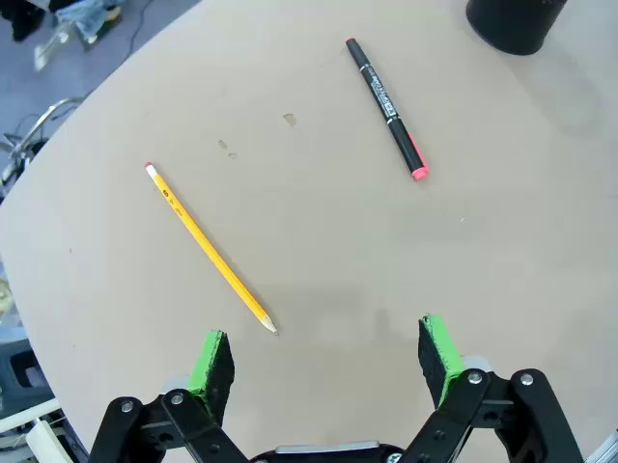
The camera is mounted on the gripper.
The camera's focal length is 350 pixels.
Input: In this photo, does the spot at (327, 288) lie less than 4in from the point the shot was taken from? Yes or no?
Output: no
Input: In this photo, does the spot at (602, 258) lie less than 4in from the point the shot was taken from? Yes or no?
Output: no
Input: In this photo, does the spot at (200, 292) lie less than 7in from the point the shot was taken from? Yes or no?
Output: no
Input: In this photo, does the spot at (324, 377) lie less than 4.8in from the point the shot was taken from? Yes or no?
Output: no
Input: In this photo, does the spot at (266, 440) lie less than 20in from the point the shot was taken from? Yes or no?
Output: yes
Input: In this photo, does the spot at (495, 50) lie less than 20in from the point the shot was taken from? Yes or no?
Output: yes
